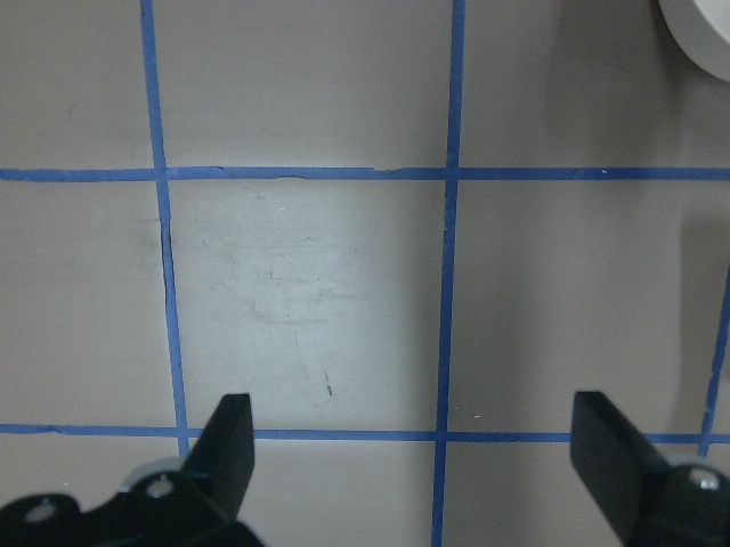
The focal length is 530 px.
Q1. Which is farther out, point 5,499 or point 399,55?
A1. That's point 5,499.

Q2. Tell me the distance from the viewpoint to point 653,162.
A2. About 42.8cm from the camera.

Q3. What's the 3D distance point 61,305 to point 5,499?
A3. Just about 21.4cm.

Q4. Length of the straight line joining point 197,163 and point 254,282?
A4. I'd say 10.8cm.

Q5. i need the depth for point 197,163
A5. Somewhere near 43.5cm.

